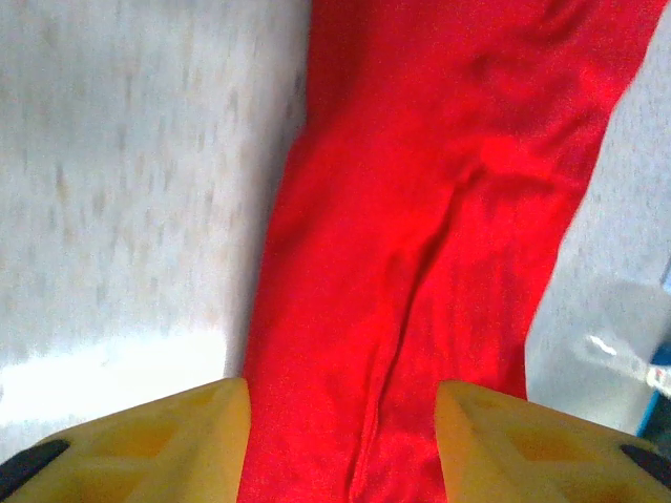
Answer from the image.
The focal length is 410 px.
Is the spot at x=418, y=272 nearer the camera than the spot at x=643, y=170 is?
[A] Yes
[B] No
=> [A]
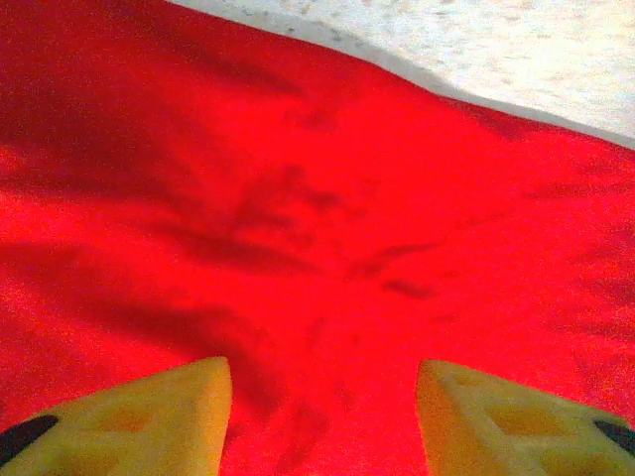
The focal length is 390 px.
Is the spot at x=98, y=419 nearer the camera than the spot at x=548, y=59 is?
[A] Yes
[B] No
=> [A]
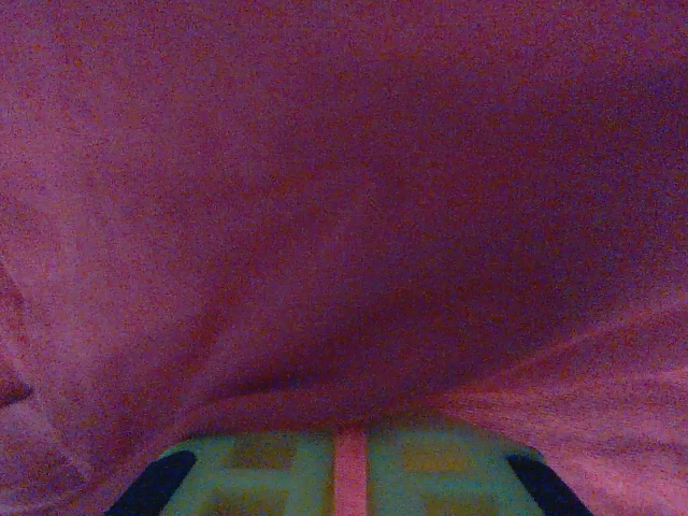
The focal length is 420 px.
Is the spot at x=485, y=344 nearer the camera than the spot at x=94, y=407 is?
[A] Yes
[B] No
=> [A]
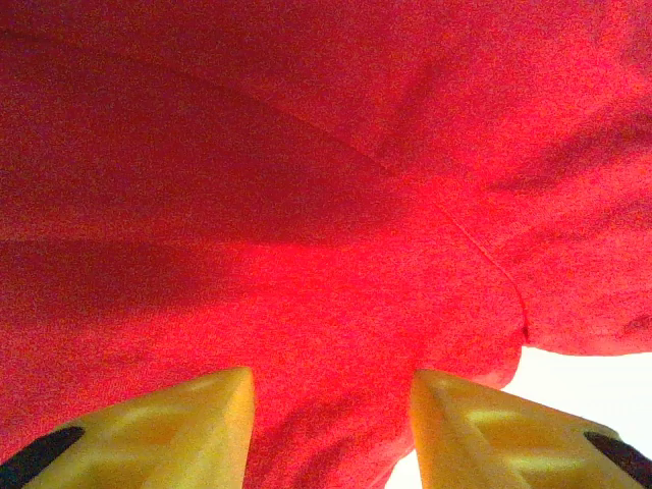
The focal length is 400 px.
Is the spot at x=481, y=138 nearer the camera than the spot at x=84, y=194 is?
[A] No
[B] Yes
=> [A]
